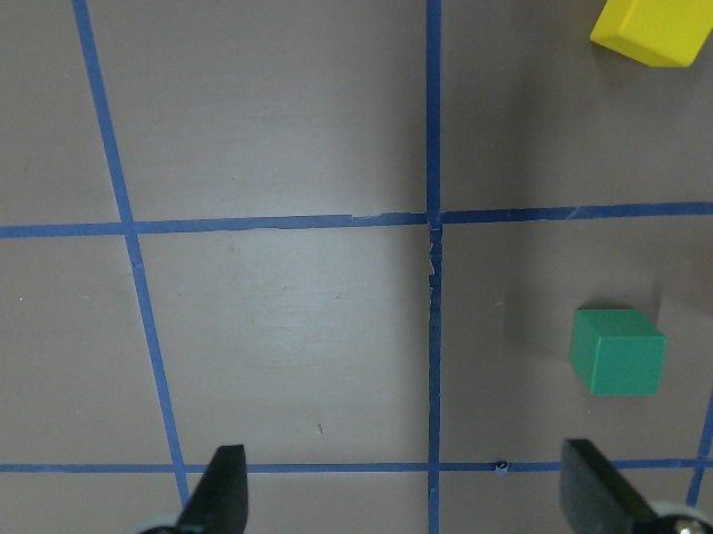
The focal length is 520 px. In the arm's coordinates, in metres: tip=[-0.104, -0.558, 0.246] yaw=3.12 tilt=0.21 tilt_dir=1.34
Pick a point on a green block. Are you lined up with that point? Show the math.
Green block: at (617, 355)
Spot straight below the gripper: (391, 240)
Error right in the picture ≈ 0.164 m
Error up in the picture ≈ -0.075 m
Picture right, in the arm's axes = (cos(yaw), sin(yaw)) = (cos(3.12), sin(3.12)) = (-1.000, 0.022)
Picture up, in the arm's axes = (-sin(yaw), cos(yaw)) = (-0.022, -1.000)
Move = error right × picture right + error up × picture up = 0.164 × (-1.000, 0.022) + (-0.075) × (-0.022, -1.000) = (-0.162, 0.079) m
New position = tip + move = (-0.104, -0.558) + (-0.162, 0.079) = (-0.266, -0.479) m
Length of the move = √((-0.162)² + 0.079²) = 0.180 m
Lined up (within 0.02 m)? 0.180 ≥ 0.02, so no
